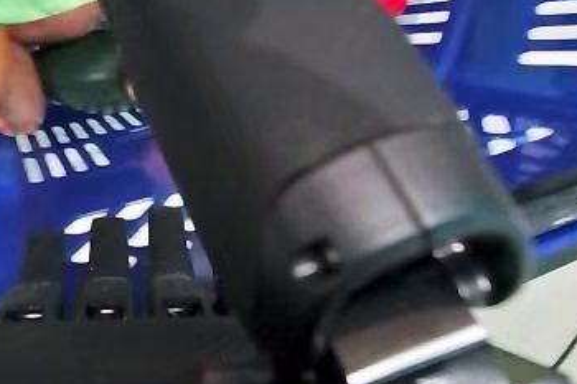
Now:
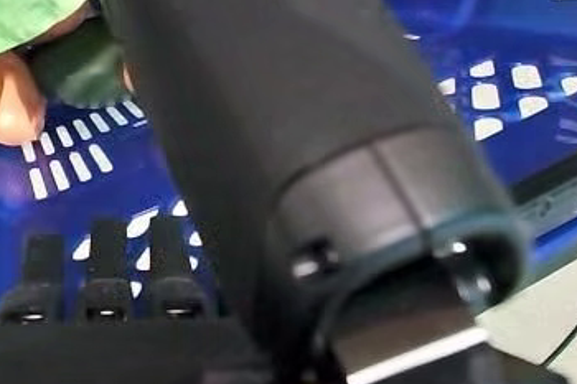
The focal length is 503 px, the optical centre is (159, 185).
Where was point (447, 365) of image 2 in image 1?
on the gripper
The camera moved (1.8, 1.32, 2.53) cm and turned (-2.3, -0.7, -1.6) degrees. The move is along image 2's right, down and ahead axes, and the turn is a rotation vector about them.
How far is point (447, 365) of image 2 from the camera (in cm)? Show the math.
Same point in image 1: it moves with the camera, so can't triangulate
Depth ≈ 5.3 cm
